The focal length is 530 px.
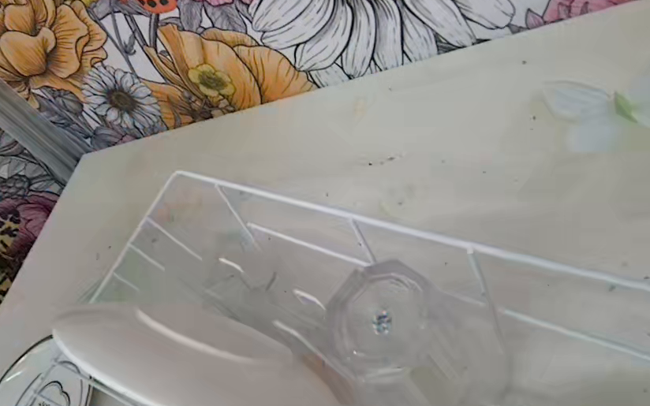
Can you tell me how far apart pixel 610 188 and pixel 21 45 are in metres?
0.739

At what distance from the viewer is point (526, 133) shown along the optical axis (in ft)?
1.493

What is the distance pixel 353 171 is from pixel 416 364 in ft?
0.903

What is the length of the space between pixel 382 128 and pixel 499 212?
16.2 cm

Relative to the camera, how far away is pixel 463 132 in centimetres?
48.9

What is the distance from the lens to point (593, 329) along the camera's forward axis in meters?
0.351

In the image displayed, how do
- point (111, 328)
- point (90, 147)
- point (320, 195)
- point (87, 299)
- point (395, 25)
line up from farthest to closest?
point (90, 147) → point (87, 299) → point (395, 25) → point (320, 195) → point (111, 328)

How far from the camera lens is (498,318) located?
1.260 feet

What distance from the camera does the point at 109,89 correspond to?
29.76 inches

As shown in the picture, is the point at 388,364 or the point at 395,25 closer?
the point at 388,364

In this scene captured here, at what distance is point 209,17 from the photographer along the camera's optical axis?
612 mm

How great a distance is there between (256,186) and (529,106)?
0.288m

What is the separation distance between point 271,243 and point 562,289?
0.266m

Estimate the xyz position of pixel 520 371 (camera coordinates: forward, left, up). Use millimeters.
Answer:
(358, -124, -101)

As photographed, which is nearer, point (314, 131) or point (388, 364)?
point (388, 364)

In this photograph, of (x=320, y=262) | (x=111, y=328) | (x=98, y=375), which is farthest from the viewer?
(x=320, y=262)

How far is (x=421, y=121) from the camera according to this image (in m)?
0.523

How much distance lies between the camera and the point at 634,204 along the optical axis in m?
0.381

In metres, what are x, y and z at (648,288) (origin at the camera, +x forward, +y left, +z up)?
(0.342, -0.196, -0.048)

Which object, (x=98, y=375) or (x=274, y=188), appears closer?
(x=98, y=375)

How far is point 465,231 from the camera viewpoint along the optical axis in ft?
1.421

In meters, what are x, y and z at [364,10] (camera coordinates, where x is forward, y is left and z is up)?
(0.564, -0.040, 0.193)

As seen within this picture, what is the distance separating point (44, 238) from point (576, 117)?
0.714m
